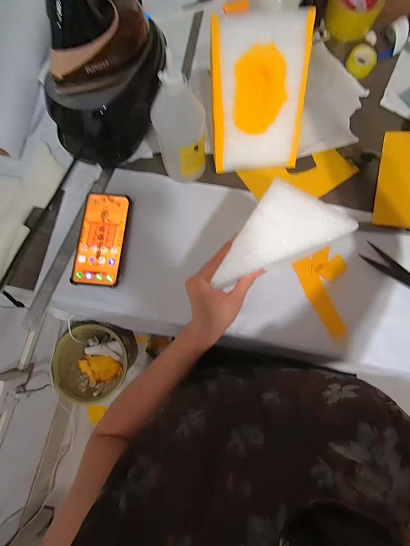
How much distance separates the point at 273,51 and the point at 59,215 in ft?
1.396

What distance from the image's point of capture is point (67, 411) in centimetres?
104.8

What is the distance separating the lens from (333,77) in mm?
482

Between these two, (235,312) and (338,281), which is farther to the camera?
(338,281)

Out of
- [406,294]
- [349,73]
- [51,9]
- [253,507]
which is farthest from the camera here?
[349,73]

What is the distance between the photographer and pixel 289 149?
411 mm

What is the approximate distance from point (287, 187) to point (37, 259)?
0.418 metres

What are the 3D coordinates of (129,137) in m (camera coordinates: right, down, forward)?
(-0.145, -0.261, 0.468)

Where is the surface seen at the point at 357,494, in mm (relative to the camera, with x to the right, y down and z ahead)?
(98, 141, 150)

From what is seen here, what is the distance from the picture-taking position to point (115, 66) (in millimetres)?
385

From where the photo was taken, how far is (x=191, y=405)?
272mm

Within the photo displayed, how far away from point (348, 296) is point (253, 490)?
0.342m

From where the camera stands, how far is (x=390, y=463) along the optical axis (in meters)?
0.167

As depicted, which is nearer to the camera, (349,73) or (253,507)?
(253,507)

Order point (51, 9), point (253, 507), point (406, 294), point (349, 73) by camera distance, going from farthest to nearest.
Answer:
point (349, 73) → point (406, 294) → point (51, 9) → point (253, 507)

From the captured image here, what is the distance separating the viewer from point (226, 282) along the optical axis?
27.0 centimetres

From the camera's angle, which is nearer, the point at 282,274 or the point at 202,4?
the point at 282,274

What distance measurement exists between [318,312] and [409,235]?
0.711ft

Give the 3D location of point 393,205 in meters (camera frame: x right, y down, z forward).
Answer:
(0.339, -0.121, 0.427)

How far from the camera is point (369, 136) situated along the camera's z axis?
45.3cm

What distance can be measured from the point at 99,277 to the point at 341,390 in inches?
14.57

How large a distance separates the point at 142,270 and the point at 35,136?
0.328 m

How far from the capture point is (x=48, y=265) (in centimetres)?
42.6
